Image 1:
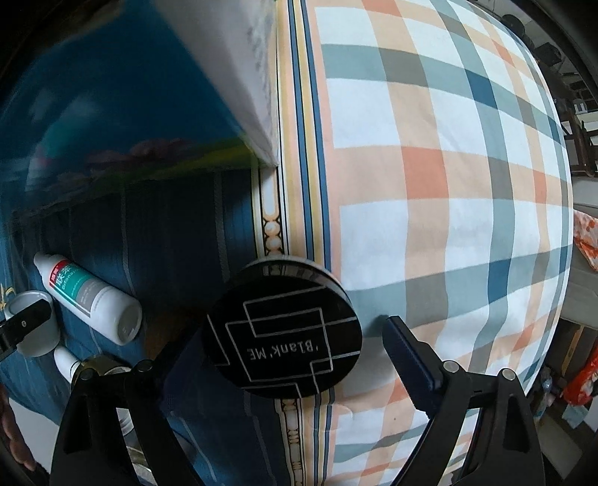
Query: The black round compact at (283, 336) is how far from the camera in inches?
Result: 3.6 inches.
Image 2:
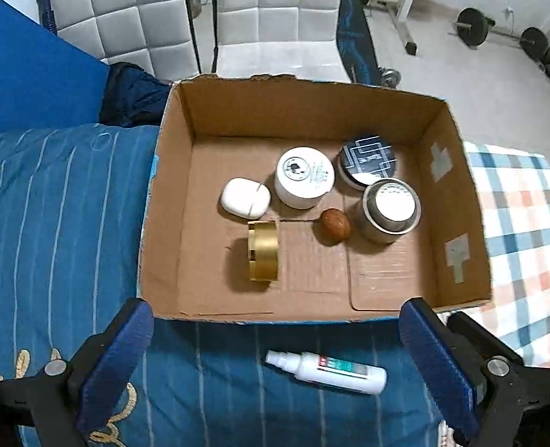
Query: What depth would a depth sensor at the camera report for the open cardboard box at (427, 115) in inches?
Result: 14.0 inches.
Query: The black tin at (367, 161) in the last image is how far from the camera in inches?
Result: 14.7 inches.
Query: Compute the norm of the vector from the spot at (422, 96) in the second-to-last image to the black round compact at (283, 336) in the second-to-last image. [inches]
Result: 5.9 inches.
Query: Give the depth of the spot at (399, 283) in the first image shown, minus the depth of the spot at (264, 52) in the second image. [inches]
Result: -30.2 inches.
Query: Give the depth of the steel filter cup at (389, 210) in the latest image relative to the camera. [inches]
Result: 12.8 inches.
